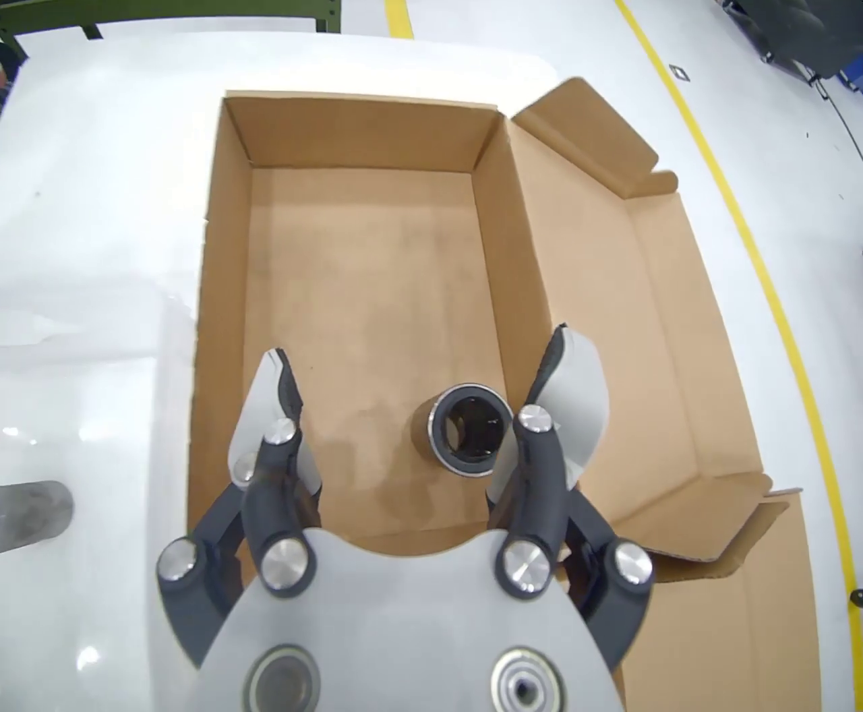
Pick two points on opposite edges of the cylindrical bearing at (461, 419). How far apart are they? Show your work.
Actual span ≈ 5.0 cm
Edge pixels: (443, 465), (476, 383)
Span in pixels = sqrt((476 - 443)^2 + (465 - 383)^2) = 88 px
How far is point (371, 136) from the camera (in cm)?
26.6
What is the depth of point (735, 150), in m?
1.551
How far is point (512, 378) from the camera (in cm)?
25.8
